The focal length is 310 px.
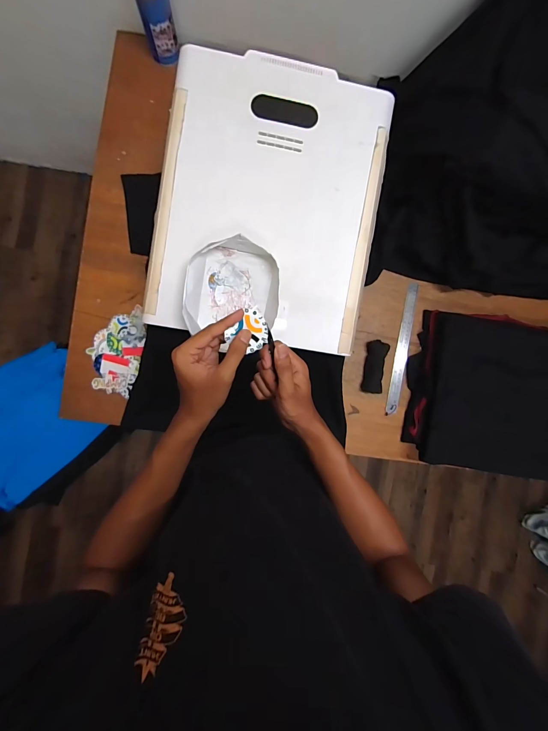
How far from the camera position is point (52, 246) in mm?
1494

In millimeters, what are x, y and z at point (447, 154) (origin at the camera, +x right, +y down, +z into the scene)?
(311, -377, 555)

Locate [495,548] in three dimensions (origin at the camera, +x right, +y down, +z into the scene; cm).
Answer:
(118.2, 97.9, 165.7)

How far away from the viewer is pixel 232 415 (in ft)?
1.966

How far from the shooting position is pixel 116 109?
699 millimetres

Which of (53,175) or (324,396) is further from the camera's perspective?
(53,175)

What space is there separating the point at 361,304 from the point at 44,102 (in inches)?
62.32

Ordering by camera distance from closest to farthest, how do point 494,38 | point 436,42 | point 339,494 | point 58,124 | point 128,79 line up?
point 339,494 < point 494,38 < point 436,42 < point 128,79 < point 58,124

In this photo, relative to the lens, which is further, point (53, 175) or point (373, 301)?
point (53, 175)

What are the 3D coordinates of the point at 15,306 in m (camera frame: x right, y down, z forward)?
(-1.210, -0.278, 1.452)

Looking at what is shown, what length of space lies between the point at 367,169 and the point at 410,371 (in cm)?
46.1

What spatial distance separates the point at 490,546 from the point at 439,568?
295mm

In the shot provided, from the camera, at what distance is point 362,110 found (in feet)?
1.900

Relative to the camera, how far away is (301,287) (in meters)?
0.583

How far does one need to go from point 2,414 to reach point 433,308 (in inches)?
47.72

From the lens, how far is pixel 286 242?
576 millimetres

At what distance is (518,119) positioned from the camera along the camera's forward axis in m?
0.461

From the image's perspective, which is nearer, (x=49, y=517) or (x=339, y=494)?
(x=339, y=494)

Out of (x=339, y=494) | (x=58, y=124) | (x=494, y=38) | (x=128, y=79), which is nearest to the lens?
(x=339, y=494)

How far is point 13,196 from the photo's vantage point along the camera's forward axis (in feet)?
4.746

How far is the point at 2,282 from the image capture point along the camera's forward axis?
144.7cm

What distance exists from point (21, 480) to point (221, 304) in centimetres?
90.3

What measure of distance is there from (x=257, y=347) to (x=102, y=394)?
0.497 m
